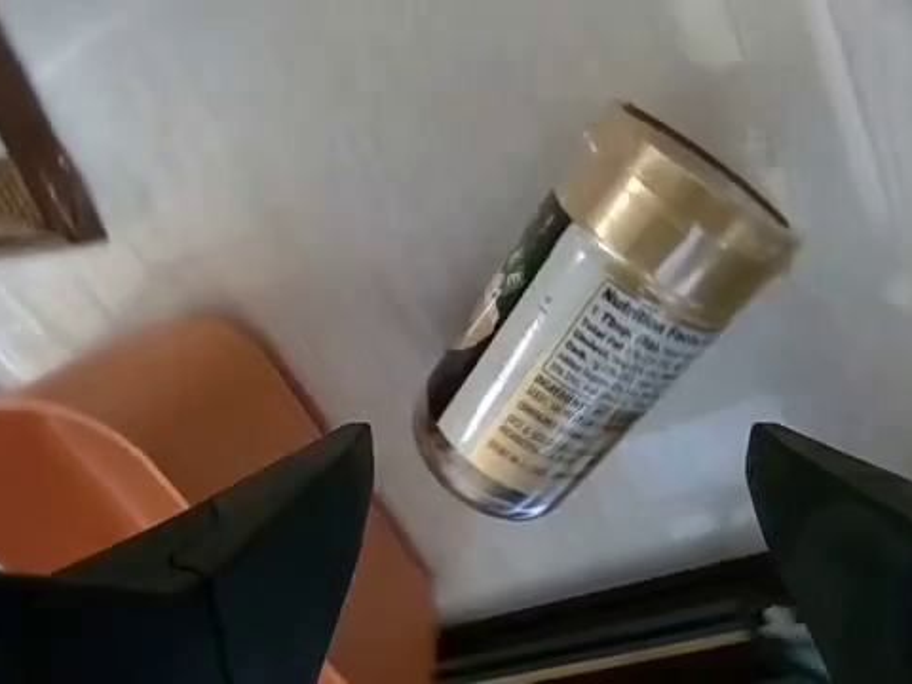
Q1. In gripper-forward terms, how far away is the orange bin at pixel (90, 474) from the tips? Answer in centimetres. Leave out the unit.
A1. 13.6

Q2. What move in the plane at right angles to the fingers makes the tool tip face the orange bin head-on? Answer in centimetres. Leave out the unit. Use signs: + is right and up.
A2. -19.6, -8.9

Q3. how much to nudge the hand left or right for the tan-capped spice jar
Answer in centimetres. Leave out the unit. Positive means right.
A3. +1.1

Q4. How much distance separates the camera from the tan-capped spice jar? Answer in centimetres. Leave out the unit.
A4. 14.2

